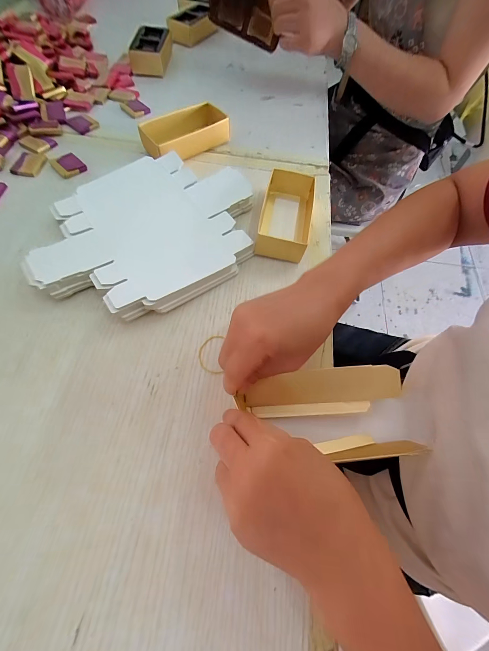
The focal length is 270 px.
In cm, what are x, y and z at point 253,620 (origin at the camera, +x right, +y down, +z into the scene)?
(0.6, 19.6, 18.2)

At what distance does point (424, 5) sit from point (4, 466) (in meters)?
0.82

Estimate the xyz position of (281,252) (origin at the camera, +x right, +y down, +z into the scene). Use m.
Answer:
(0.041, -0.080, 0.301)

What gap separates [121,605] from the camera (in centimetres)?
18.0

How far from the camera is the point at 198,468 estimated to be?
8.56 inches

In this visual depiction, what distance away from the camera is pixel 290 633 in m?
0.18

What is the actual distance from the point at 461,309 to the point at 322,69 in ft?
3.53

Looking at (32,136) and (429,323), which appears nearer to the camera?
(32,136)

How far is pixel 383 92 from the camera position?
1.514 ft

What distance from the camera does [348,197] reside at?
0.71 meters

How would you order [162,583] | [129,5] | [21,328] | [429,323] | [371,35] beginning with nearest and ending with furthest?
[162,583] < [21,328] < [371,35] < [129,5] < [429,323]

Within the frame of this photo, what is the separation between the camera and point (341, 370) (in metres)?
0.24

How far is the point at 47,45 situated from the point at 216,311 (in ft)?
1.87

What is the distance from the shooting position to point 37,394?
236 millimetres

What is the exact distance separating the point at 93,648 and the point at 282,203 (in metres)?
0.43

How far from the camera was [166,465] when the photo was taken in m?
0.22

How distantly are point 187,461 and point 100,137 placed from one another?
0.46 metres

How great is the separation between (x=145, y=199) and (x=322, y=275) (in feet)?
0.74

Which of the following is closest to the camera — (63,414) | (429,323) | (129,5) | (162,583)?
(162,583)

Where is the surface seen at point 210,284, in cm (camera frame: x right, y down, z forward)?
(-3.6, -4.3, 28.8)

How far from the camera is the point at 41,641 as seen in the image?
17.2 cm

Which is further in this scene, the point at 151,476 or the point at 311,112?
the point at 311,112

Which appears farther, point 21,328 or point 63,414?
point 21,328
